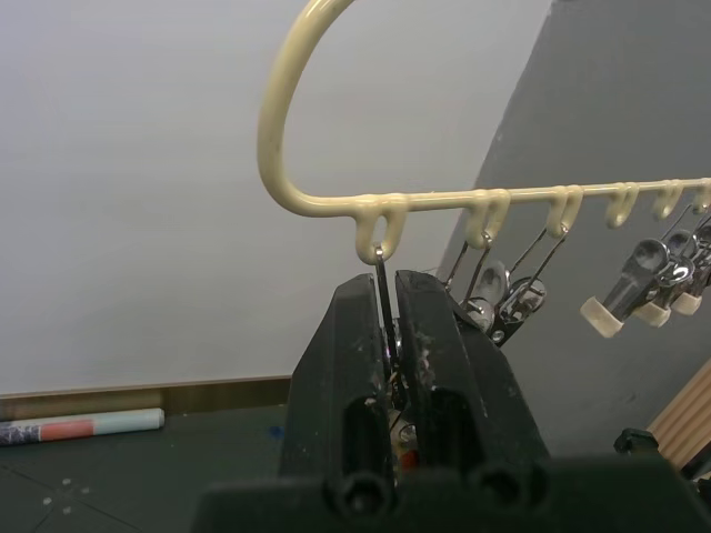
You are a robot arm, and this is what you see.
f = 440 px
distance from camera to pixel (522, 48)? I need it in centimeters. Answer in a sentence.
=> Relative to the camera, pixel (522, 48) sits at a depth of 86.6 centimetres.
Does the camera see pixel (363, 389) from a shorter distance than pixel (277, 121)?
=> yes
How far from the camera would you say pixel (496, 121) is? I need it in centimeters. Answer in a sentence.
=> Pixel (496, 121) sits 93.8 centimetres from the camera.
how far apart pixel (496, 406) and pixel (522, 48)
I need it in centimeters. Answer in a sentence.
=> The distance separating pixel (496, 406) and pixel (522, 48) is roughly 97.1 centimetres.
How much further from the camera does pixel (119, 419) appear to be than pixel (496, 406)? I need it in centimeters. Answer in a sentence.
=> The difference in camera distance, pixel (119, 419) minus pixel (496, 406), is 82.6 centimetres.
